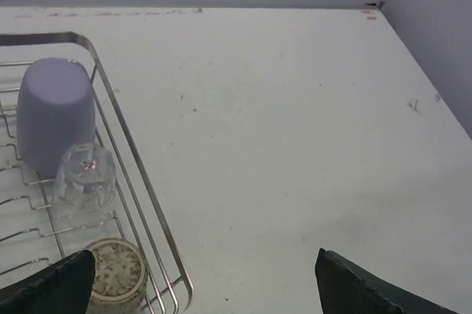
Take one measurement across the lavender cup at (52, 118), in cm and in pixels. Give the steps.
Real size ≈ 6.7 cm
Endpoints: (17, 118), (93, 118)
Size in the image = 93 − 17 = 76 px
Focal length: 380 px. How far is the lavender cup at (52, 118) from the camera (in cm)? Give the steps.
Distance from the camera = focal length × real size ÷ size in the image = 380 × 6.7 ÷ 76 = 33.5 cm
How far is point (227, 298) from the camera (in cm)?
42.8
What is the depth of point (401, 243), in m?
0.548
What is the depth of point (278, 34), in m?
0.671
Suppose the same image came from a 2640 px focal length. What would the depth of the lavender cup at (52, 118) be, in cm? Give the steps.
Distance from the camera = focal length × real size ÷ size in the image = 2640 × 6.7 ÷ 76 = 232.7 cm
